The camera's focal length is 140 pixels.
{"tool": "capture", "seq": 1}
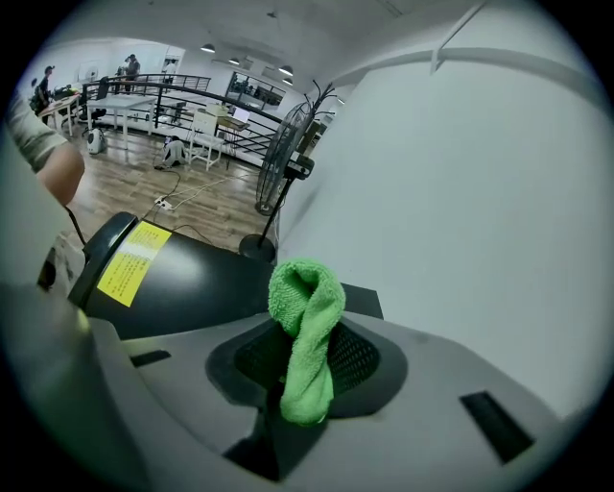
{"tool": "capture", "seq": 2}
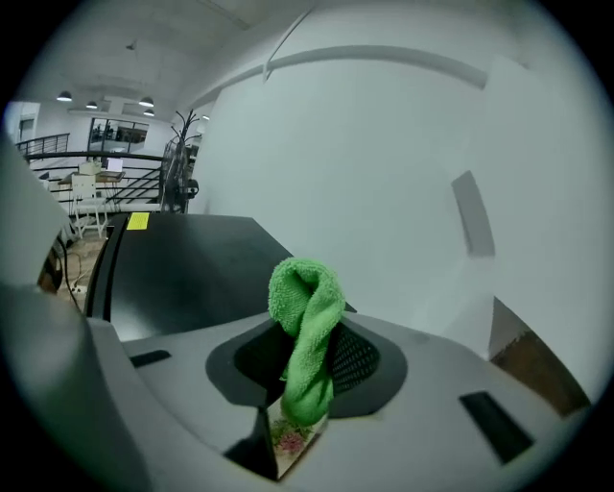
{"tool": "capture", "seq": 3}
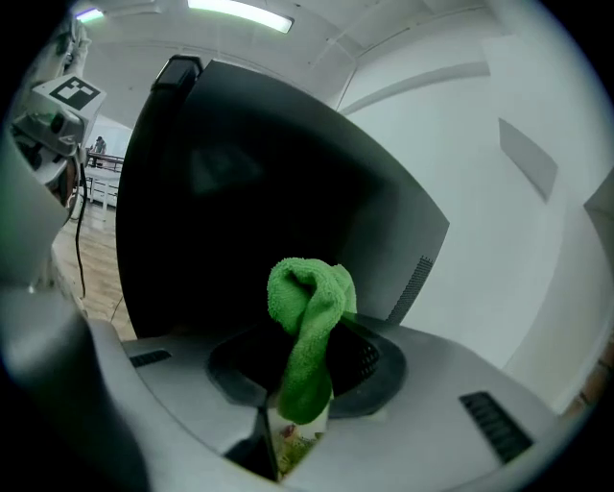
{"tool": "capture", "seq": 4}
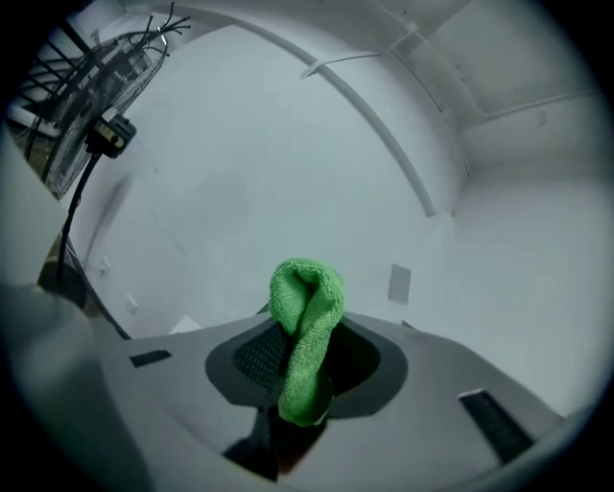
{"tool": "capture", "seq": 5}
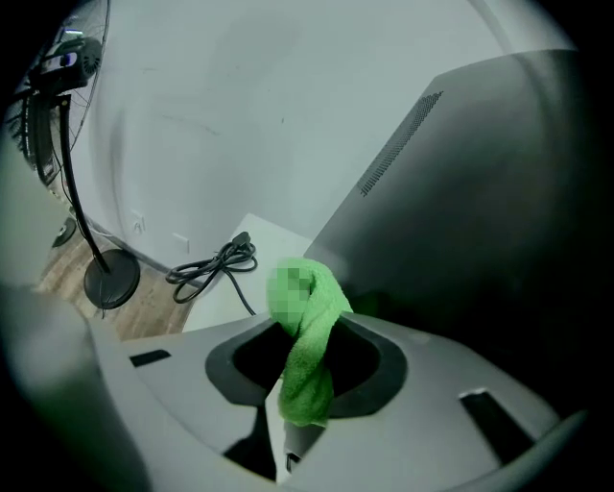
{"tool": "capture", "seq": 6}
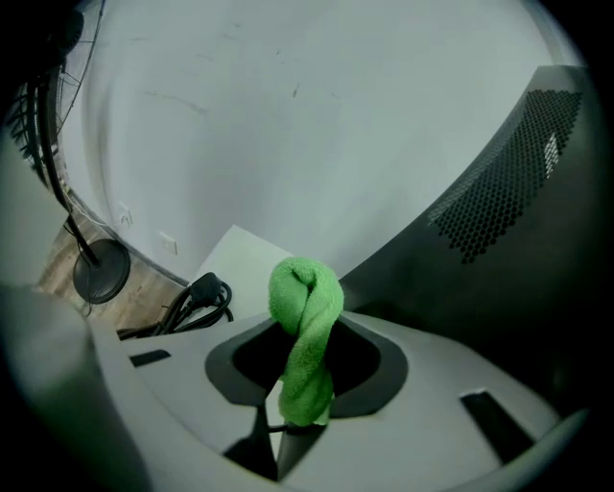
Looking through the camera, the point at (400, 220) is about 1.1 feet away.
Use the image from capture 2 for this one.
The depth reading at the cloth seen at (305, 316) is 0.3 feet.
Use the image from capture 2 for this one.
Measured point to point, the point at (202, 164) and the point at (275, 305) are 5.6 feet apart.
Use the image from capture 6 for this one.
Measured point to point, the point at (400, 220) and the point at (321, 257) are 0.8 feet apart.
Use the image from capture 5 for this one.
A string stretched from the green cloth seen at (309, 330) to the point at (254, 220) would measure 1.1 feet.
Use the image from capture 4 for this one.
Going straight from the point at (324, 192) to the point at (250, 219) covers 1.2 feet.
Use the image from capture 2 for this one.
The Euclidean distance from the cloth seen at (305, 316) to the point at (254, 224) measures 1.3 feet.
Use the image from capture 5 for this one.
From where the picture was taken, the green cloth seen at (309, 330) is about 0.3 feet away.
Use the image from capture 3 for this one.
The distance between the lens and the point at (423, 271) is 0.6 feet.
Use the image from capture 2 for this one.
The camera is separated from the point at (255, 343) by 0.2 feet.
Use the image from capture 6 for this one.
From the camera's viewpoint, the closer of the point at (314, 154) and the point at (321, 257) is the point at (314, 154).
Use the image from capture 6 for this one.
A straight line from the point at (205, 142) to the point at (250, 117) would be 0.4 feet long.
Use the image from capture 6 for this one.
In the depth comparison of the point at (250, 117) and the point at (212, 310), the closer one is the point at (212, 310).
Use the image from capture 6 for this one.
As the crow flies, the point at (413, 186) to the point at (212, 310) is 1.4 feet.
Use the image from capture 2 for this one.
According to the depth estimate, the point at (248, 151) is 2.6 feet from the camera.
